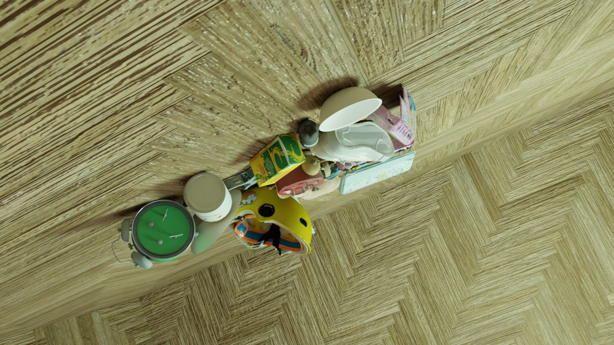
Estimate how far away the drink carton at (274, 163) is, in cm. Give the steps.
Opposite edges: (253, 174), (299, 141)
Physical size ≈ 11.0 cm
Apparent size = √((299 - 253)² + (174 - 141)²) = 57 px
Focal length ≈ 440 px
Depth = focal length × physical size / apparent size = 440 × 11.0 / 57 = 84.9 cm
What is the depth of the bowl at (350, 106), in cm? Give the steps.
Opposite edges: (318, 128), (382, 100)
Physical size ≈ 11.3 cm
Apparent size = √((382 - 318)² + (128 - 100)²) = 70 px
Depth = focal length × physical size / apparent size = 440 × 11.3 / 70 = 71.0 cm
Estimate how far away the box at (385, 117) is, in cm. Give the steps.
Opposite edges: (380, 106), (413, 143)
Physical size ≈ 9.8 cm
Apparent size = √((413 - 380)² + (143 - 106)²) = 50 px
Depth = focal length × physical size / apparent size = 440 × 9.8 / 50 = 86.2 cm
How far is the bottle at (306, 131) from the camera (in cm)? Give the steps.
Opposite edges: (307, 118), (307, 148)
Physical size ≈ 5.6 cm
Apparent size = 148 - 118 = 30 px
Depth = focal length × physical size / apparent size = 440 × 5.6 / 30 = 82.1 cm
